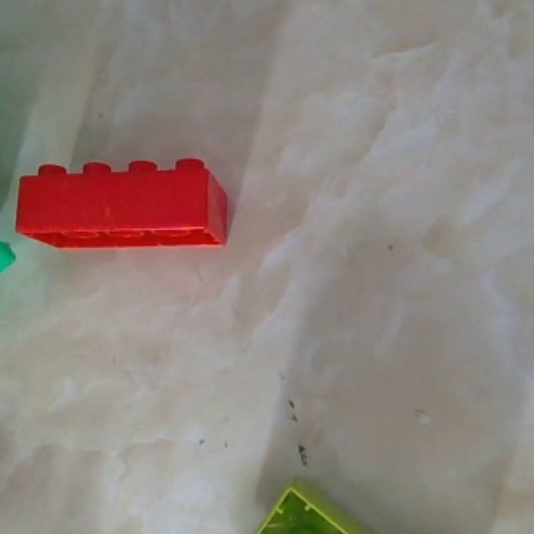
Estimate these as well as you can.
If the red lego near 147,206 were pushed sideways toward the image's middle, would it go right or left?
right

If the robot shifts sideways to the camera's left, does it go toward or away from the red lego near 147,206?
toward

